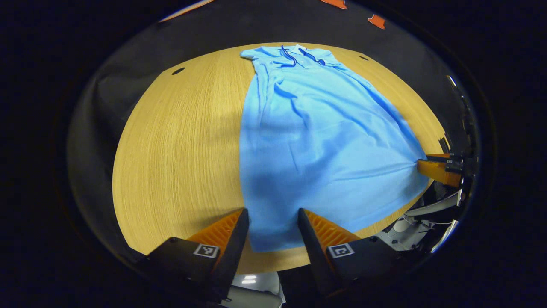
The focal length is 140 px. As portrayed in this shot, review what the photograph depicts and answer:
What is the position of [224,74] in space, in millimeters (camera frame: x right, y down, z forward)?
(-122, -238, 267)

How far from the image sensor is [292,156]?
16.9cm

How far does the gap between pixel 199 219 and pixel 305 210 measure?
133 mm

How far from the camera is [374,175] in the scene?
154 millimetres

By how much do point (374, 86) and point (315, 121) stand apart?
27.5 cm

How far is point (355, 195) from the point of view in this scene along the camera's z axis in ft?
0.481

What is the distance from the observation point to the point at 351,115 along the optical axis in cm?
19.1

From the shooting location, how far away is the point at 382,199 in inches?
5.50

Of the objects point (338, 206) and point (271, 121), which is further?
point (271, 121)

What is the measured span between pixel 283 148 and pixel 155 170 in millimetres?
216

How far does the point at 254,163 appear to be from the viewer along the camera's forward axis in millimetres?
168

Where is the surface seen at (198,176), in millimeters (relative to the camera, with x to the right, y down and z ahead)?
(-101, 28, 165)

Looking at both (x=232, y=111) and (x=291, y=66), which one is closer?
(x=232, y=111)

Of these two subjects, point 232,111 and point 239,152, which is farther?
point 232,111

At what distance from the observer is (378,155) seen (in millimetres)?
163

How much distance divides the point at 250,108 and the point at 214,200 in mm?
165

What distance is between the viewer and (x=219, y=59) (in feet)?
1.088

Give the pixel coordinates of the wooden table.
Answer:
(179, 145)
